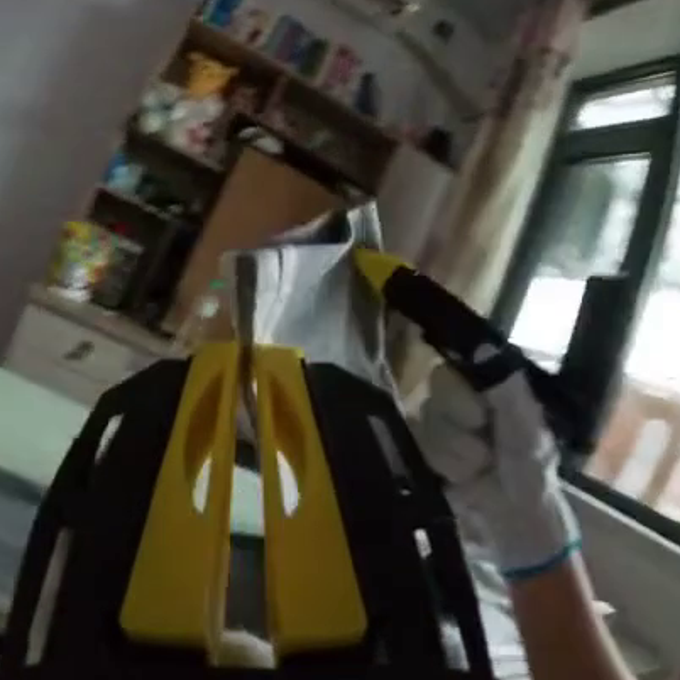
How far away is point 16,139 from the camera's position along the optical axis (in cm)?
136.0

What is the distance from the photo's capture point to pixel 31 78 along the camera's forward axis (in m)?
1.328

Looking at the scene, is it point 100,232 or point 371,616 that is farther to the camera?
point 100,232

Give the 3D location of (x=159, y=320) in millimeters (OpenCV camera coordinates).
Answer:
(-600, -66, 1509)

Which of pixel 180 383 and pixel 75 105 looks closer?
pixel 180 383

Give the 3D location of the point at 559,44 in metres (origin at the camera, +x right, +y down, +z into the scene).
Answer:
(0.894, -1.131, 1.563)

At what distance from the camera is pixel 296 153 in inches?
65.61

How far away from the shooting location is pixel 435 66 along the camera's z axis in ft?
6.351

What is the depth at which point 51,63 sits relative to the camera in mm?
1346

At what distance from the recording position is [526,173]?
1553mm

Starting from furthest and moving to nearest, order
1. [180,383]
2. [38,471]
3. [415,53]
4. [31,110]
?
1. [415,53]
2. [31,110]
3. [38,471]
4. [180,383]

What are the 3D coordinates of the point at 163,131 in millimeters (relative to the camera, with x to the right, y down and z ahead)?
(-577, -712, 1434)

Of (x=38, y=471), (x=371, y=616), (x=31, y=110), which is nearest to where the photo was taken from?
(x=371, y=616)

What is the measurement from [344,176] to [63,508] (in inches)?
70.00

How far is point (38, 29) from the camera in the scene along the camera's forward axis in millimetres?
1289

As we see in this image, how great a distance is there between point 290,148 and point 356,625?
1.765 metres

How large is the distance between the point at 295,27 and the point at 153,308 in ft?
3.937

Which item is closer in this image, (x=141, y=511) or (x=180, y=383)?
(x=141, y=511)

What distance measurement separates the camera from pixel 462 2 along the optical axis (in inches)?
76.13

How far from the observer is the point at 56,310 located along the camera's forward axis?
3.887 ft

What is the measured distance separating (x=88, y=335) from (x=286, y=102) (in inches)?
44.55

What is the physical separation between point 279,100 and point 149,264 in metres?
0.793

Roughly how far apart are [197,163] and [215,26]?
1.677 feet
